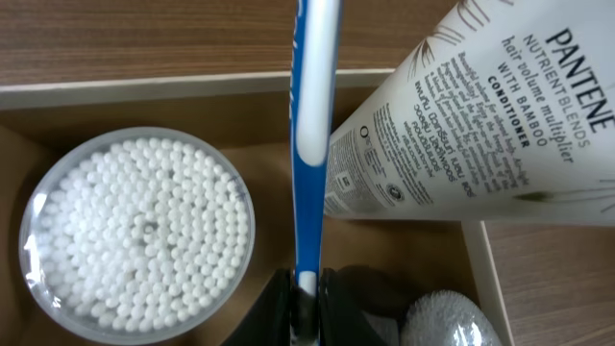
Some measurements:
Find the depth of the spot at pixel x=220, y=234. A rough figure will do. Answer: approx. 13 centimetres
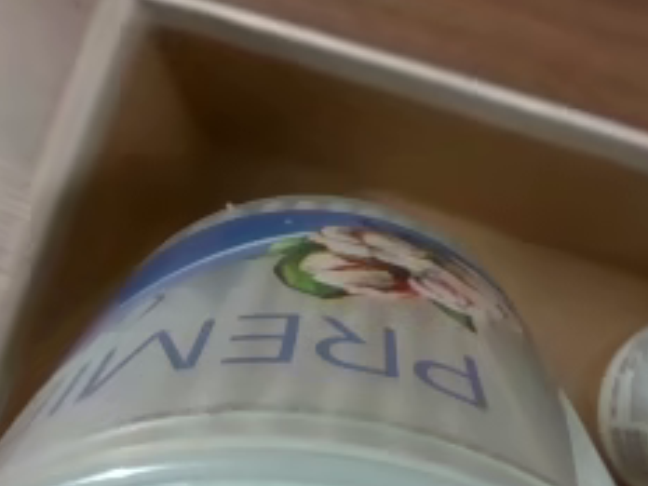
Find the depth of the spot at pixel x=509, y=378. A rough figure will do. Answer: approx. 9 centimetres
